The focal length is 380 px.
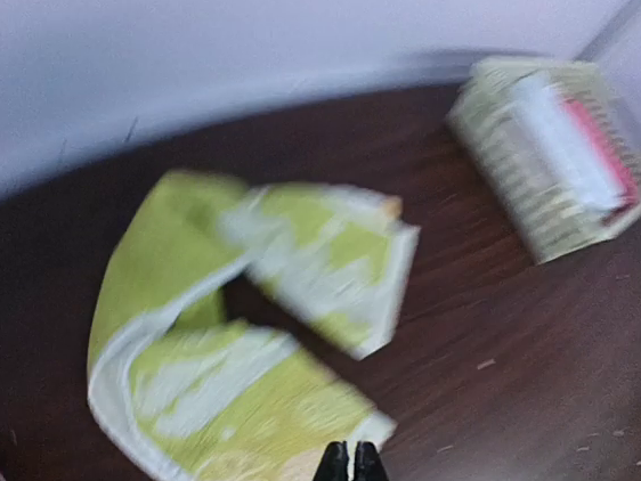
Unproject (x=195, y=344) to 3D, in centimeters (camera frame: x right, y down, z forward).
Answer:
(-8.3, 6.8, 23.9)

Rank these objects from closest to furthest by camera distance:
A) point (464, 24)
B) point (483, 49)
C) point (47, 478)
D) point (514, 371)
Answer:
point (47, 478) < point (514, 371) < point (464, 24) < point (483, 49)

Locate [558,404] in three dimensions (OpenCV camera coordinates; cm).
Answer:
(22.5, 15.4, 29.2)

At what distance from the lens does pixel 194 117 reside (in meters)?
0.335

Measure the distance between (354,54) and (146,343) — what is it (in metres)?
0.328

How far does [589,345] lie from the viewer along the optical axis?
329 millimetres

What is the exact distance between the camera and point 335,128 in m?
0.361

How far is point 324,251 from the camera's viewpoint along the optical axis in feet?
0.967

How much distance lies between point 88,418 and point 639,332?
1.914 ft

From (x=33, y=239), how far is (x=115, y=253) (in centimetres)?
8.3

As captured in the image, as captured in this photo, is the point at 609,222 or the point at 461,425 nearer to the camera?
the point at 461,425

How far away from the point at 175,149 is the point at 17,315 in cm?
18.7

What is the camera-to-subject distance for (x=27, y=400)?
0.201 meters

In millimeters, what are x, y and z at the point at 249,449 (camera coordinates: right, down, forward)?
(-48, 135, 221)

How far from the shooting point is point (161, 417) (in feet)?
0.717

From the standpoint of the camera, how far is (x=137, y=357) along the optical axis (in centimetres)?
22.1

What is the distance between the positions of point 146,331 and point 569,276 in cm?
41.1

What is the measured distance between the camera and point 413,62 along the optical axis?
41.3cm

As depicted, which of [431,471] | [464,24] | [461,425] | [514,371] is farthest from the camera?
[464,24]

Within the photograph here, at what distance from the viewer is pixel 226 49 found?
295 mm

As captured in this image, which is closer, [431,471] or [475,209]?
[431,471]

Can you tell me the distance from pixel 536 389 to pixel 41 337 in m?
0.412

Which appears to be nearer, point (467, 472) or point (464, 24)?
point (467, 472)
